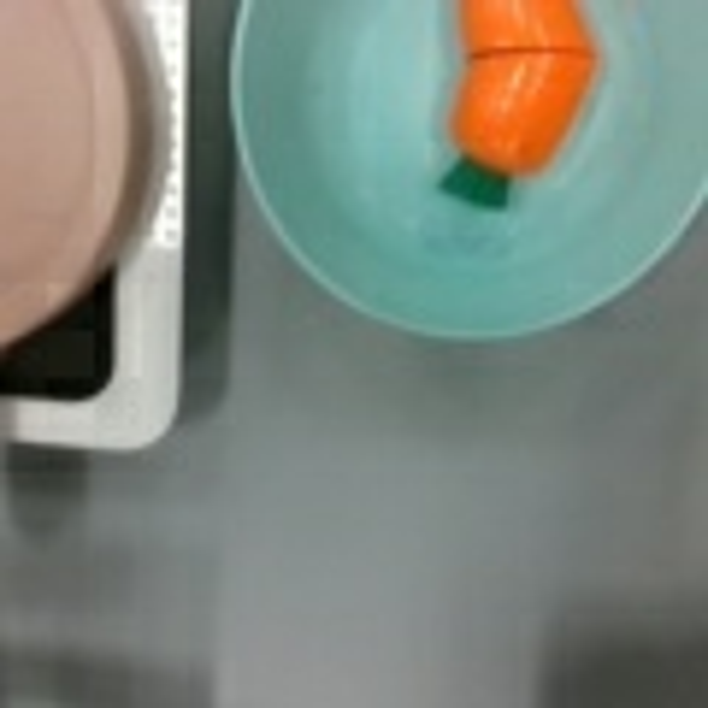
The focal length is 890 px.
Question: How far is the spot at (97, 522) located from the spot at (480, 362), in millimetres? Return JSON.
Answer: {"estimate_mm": 149}

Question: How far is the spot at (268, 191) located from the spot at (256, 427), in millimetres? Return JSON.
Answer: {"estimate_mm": 95}

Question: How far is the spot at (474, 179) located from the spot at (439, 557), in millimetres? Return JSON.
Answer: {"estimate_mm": 131}

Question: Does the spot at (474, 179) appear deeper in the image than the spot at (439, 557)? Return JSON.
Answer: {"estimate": false}

